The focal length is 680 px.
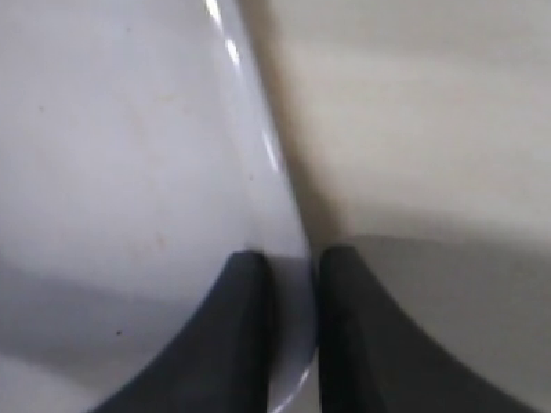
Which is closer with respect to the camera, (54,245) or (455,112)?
(455,112)

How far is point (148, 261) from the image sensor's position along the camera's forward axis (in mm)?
136

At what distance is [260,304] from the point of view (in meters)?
0.103

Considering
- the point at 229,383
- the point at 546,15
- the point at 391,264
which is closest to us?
the point at 229,383

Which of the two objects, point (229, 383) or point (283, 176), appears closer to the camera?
point (229, 383)

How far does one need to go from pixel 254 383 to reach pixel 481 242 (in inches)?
2.05

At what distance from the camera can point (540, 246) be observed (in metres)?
0.121

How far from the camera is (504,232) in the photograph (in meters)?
0.122

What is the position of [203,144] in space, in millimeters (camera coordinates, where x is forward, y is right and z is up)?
(126, -13, 12)

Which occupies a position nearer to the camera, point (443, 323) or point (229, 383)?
point (229, 383)

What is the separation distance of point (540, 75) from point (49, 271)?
0.335 feet

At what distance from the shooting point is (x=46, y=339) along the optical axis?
0.150 m

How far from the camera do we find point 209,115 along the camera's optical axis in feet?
0.408

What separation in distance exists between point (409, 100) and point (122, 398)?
0.071m

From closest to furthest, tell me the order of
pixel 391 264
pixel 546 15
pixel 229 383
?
pixel 229 383 → pixel 546 15 → pixel 391 264

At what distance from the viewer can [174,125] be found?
0.411 ft

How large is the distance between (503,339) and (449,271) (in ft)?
0.052

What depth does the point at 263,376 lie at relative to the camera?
10.7cm

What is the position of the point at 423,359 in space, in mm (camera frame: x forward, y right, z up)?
(81, 17, -17)

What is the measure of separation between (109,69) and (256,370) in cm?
6.1

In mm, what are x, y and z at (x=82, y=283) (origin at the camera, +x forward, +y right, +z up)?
(142, -40, -16)

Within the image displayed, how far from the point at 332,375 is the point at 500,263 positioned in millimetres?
40

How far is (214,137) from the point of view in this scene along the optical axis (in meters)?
0.126
